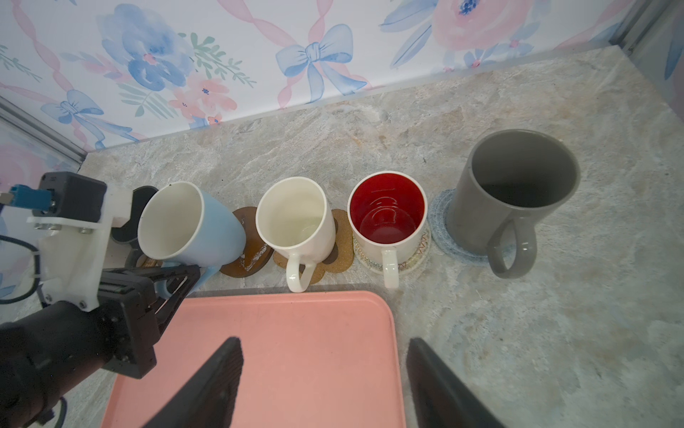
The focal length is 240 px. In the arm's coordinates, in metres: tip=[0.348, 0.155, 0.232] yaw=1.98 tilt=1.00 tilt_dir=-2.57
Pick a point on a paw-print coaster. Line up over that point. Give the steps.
Paw-print coaster: at (342, 237)
Spot straight below the gripper: (373, 358)
Error right in the picture ≈ -0.034 m
Error up in the picture ≈ 0.146 m
Picture right, in the arm's axes = (cos(yaw), sin(yaw)) = (cos(1.98), sin(1.98)) = (-0.398, 0.917)
Picture up, in the arm's axes = (-sin(yaw), cos(yaw)) = (-0.917, -0.398)
Move = error right * picture right + error up * picture up = -0.034 * (-0.398, 0.917) + 0.146 * (-0.917, -0.398) = (-0.120, -0.089) m
Goal = tip + move = (0.348, 0.155) + (-0.120, -0.089) = (0.228, 0.066) m
Distance to move = sqrt((-0.120)^2 + (-0.089)^2) = 0.149 m
Lined up already (within 0.02 m)? 0.149 >= 0.02, so no
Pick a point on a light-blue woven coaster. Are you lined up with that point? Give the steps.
Light-blue woven coaster: at (440, 222)
Spot straight below the gripper: (373, 358)
Error right in the picture ≈ 0.104 m
Error up in the picture ≈ 0.152 m
Picture right, in the arm's axes = (cos(yaw), sin(yaw)) = (cos(1.98), sin(1.98)) = (-0.398, 0.917)
Picture up, in the arm's axes = (-sin(yaw), cos(yaw)) = (-0.917, -0.398)
Move = error right * picture right + error up * picture up = 0.104 * (-0.398, 0.917) + 0.152 * (-0.917, -0.398) = (-0.181, 0.035) m
Goal = tip + move = (0.348, 0.155) + (-0.181, 0.035) = (0.167, 0.190) m
Distance to move = sqrt((-0.181)^2 + 0.035^2) = 0.184 m
Lined up (within 0.02 m)? 0.184 >= 0.02, so no
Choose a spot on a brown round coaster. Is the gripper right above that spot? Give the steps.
Brown round coaster: at (248, 252)
Spot straight below the gripper: (373, 358)
Error right in the picture ≈ -0.182 m
Error up in the picture ≈ 0.134 m
Picture right, in the arm's axes = (cos(yaw), sin(yaw)) = (cos(1.98), sin(1.98)) = (-0.398, 0.917)
Picture up, in the arm's axes = (-sin(yaw), cos(yaw)) = (-0.917, -0.398)
Move = error right * picture right + error up * picture up = -0.182 * (-0.398, 0.917) + 0.134 * (-0.917, -0.398) = (-0.050, -0.220) m
Goal = tip + move = (0.348, 0.155) + (-0.050, -0.220) = (0.298, -0.065) m
Distance to move = sqrt((-0.050)^2 + (-0.220)^2) = 0.226 m
Lined up (within 0.02 m)? 0.226 >= 0.02, so no
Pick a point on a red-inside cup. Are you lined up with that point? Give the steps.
Red-inside cup: at (387, 211)
Spot straight below the gripper: (373, 358)
Error right in the picture ≈ 0.034 m
Error up in the picture ≈ 0.162 m
Picture right, in the arm's axes = (cos(yaw), sin(yaw)) = (cos(1.98), sin(1.98)) = (-0.398, 0.917)
Picture up, in the arm's axes = (-sin(yaw), cos(yaw)) = (-0.917, -0.398)
Move = error right * picture right + error up * picture up = 0.034 * (-0.398, 0.917) + 0.162 * (-0.917, -0.398) = (-0.162, -0.033) m
Goal = tip + move = (0.348, 0.155) + (-0.162, -0.033) = (0.186, 0.122) m
Distance to move = sqrt((-0.162)^2 + (-0.033)^2) = 0.165 m
Lined up (within 0.02 m)? 0.165 >= 0.02, so no
